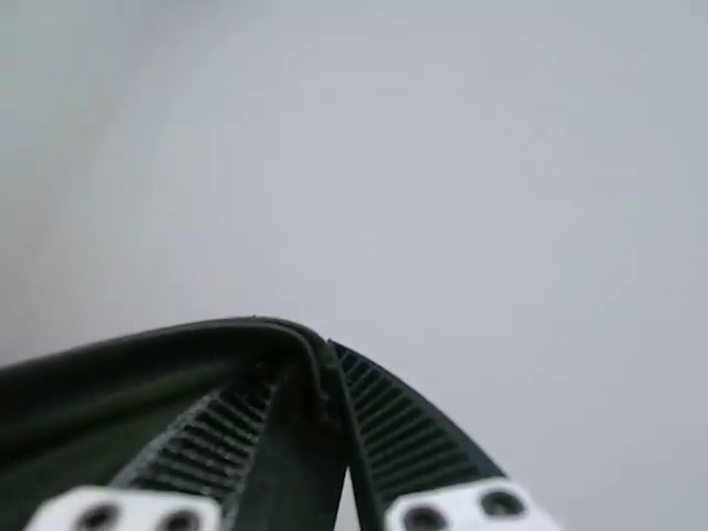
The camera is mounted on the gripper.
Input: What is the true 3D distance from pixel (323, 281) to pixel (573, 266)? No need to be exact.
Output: around 25 centimetres
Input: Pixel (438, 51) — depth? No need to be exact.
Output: around 54 centimetres
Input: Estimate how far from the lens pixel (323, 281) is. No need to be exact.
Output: around 53 centimetres
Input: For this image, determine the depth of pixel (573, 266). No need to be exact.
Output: around 47 centimetres
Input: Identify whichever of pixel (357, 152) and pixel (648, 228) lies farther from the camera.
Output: pixel (357, 152)
